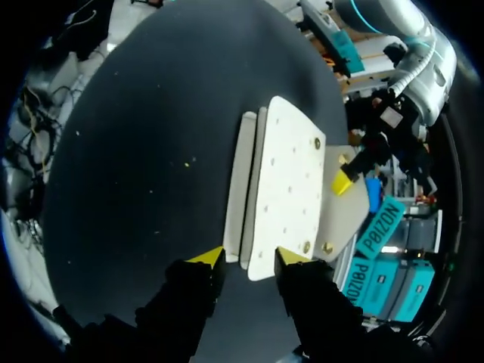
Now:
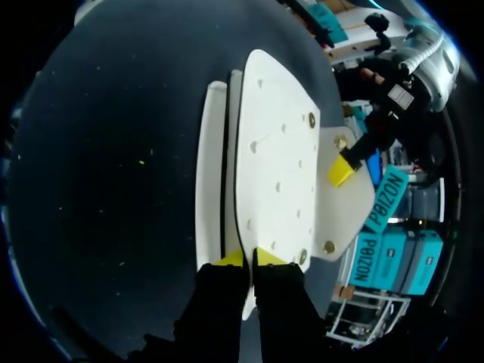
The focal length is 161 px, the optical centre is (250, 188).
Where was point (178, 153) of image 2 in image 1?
[215, 163]
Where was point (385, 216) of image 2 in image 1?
[379, 243]
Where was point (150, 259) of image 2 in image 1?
[181, 234]
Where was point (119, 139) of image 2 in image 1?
[175, 144]
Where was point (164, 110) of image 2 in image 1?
[208, 130]
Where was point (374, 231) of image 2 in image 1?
[367, 256]
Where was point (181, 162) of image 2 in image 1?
[216, 170]
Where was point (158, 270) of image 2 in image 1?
[184, 245]
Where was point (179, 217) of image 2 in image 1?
[208, 208]
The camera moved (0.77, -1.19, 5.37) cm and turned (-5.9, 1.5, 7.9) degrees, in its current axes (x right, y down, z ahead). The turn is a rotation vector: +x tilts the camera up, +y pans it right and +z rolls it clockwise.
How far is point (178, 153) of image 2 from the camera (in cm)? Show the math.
Match in image 1: (215, 163)
Lens distortion: too large to triangulate
Depth: about 11.3 cm
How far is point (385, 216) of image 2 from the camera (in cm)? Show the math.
Match in image 1: (379, 243)
Lens distortion: too large to triangulate
Depth: about 59.8 cm
